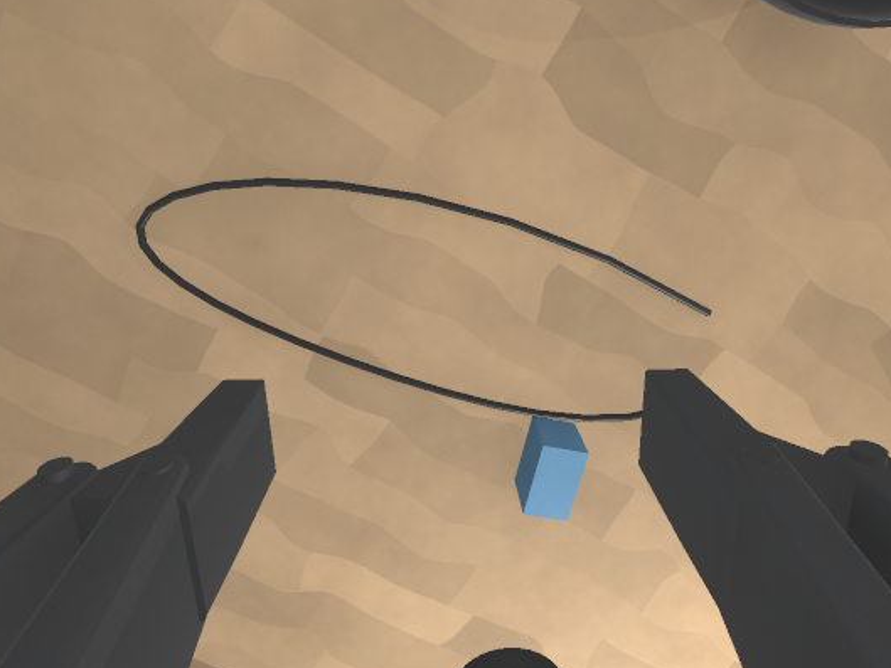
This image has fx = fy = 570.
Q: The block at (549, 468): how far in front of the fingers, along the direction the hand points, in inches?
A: 8.0
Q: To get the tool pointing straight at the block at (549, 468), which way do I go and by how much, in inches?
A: right: 2.5, then down: 6.0
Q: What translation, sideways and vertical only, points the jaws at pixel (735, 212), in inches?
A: right: 6.9, then up: 0.0
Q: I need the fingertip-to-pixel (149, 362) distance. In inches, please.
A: 12.3
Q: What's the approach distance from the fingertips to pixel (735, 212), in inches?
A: 9.6
